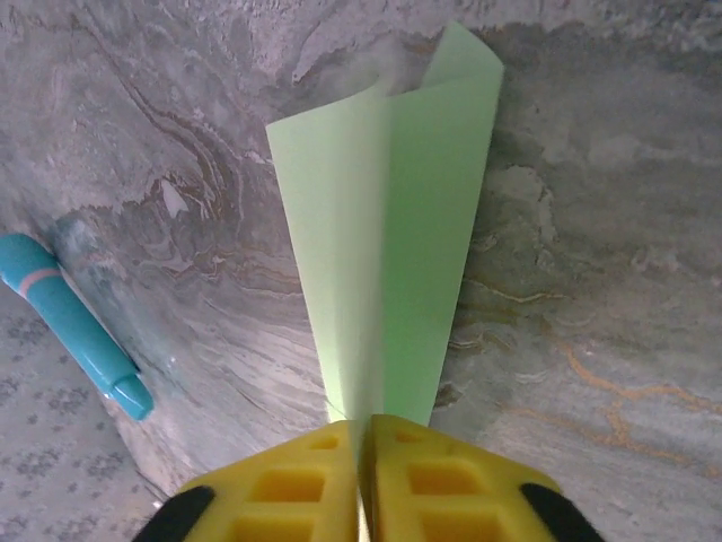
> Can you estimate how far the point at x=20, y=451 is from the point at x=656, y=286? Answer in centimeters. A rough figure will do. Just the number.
78
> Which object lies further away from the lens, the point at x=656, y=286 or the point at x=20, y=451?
point at x=20, y=451
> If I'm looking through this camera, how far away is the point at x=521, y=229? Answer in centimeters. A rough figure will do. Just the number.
9
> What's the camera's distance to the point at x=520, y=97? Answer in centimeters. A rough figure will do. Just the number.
8
